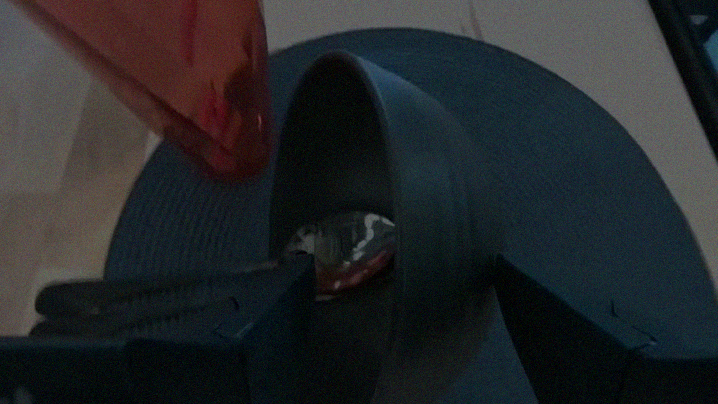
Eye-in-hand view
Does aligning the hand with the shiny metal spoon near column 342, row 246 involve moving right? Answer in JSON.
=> {"value": false}
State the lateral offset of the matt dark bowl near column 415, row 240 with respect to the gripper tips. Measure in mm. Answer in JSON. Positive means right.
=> {"right_mm": 3}
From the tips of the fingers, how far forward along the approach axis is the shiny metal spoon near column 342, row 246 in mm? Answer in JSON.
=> {"value_mm": 29}
